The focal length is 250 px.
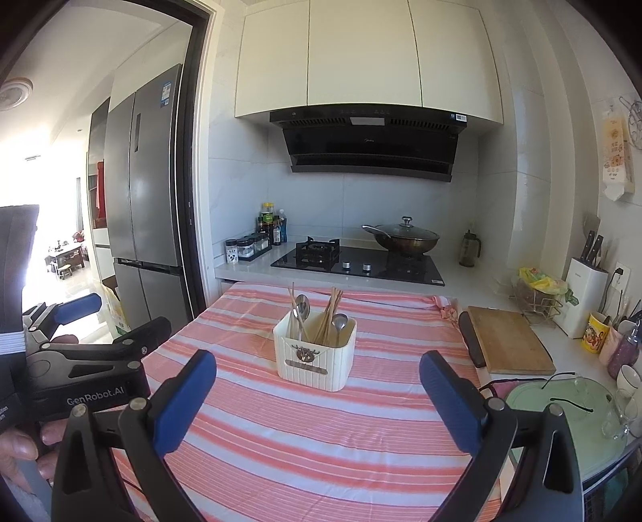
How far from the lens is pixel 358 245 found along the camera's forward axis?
1.413 m

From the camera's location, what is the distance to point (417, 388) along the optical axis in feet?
1.579

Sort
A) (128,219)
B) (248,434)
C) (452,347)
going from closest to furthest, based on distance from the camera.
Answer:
(248,434), (452,347), (128,219)

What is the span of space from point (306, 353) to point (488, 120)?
1.124 metres

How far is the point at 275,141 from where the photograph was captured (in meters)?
1.338

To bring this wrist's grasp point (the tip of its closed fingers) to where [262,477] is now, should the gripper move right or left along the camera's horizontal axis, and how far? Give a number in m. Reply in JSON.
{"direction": "left", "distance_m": 0.089}

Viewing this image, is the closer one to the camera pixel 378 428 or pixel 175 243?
pixel 378 428

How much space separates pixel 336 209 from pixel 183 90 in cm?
104.6

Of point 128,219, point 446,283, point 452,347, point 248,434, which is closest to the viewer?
point 248,434

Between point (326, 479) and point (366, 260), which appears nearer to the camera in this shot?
point (326, 479)

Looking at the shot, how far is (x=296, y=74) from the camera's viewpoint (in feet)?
2.733

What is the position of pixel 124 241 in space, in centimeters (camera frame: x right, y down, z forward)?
(-118.5, -22.4, 117.0)

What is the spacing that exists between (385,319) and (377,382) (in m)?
0.290

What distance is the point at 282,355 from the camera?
0.499m

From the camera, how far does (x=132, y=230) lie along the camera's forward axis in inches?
43.61

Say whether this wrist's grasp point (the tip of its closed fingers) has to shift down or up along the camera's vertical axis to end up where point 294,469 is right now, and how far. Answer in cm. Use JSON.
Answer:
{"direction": "down", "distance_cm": 27.8}

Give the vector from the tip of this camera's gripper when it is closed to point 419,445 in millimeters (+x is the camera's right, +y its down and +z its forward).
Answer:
(187, 269, 217)

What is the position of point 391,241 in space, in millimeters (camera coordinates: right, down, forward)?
(310, -151, 987)

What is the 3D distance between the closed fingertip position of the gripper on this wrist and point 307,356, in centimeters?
36.4

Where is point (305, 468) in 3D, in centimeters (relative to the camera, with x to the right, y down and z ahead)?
(-1.9, 31.5, 31.9)

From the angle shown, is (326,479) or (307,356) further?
(307,356)

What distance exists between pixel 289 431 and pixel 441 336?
518 millimetres

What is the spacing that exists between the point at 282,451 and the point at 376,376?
28.0 centimetres

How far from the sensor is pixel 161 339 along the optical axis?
13.8 cm

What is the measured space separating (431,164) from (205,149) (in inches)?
41.72

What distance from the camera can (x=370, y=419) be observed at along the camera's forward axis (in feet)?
1.378

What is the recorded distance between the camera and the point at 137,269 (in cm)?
119.8
